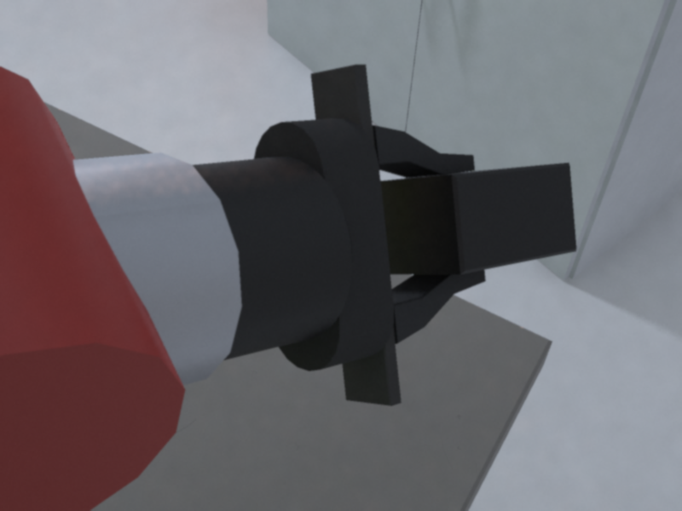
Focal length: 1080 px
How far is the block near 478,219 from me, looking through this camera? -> Around 39.4 cm
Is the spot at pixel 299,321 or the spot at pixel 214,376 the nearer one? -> The spot at pixel 299,321
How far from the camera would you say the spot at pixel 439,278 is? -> Around 40.6 cm
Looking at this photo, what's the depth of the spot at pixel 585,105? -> Around 143.3 cm
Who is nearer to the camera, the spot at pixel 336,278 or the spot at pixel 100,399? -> The spot at pixel 100,399
